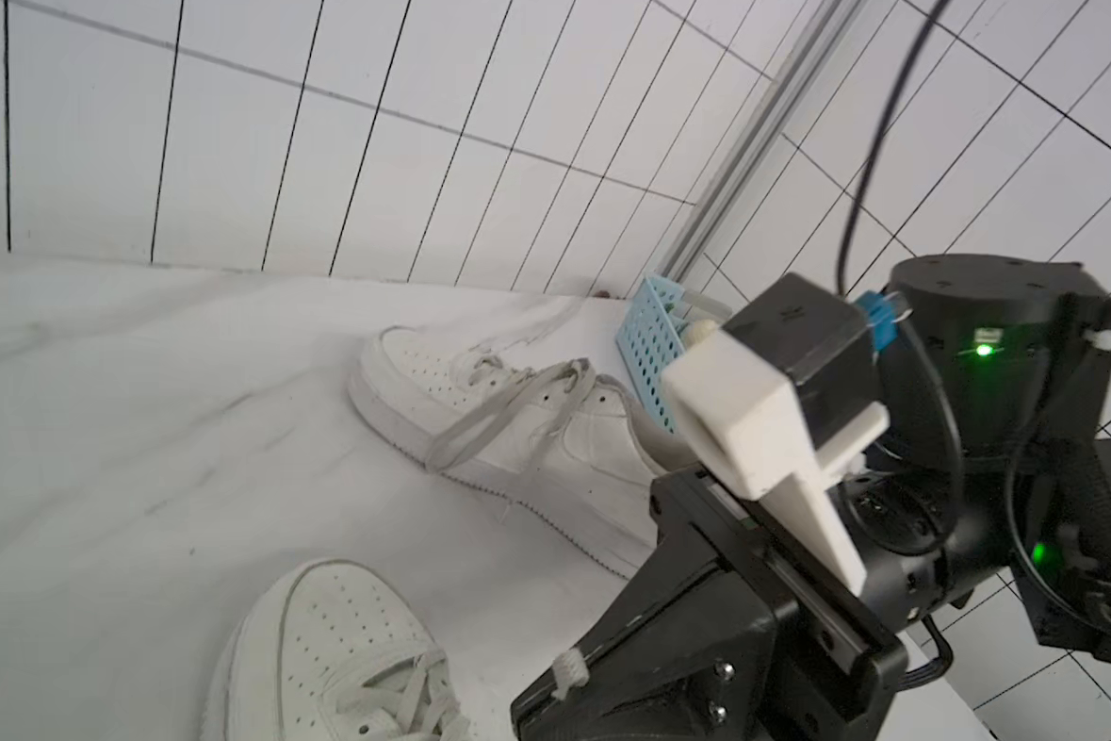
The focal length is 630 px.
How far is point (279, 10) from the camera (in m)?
0.397
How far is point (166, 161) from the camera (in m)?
0.414
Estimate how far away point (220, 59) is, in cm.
39.5
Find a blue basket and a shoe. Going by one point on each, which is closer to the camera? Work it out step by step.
Blue basket: at (647, 333), depth ~ 65.9 cm
Shoe: at (547, 438), depth ~ 42.8 cm
Compare the depths: 42.8 < 65.9
Closer: shoe
